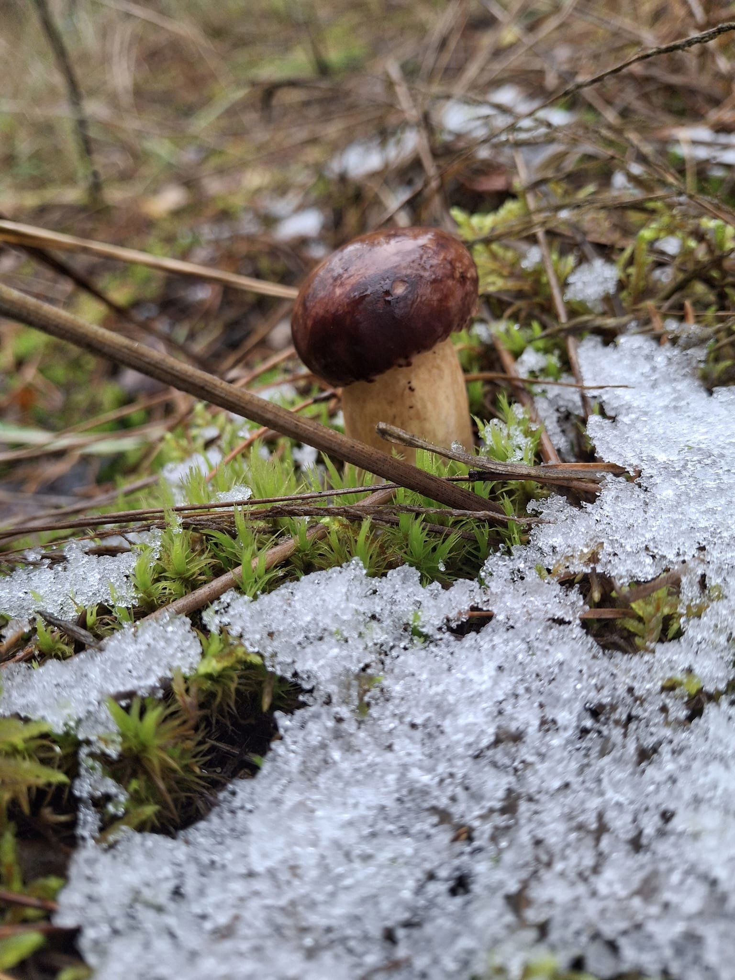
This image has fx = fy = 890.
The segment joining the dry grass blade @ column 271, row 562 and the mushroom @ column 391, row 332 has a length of 54 mm.
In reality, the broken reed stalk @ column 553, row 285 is 3 mm wide.
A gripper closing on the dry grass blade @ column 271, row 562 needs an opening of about 3 mm.
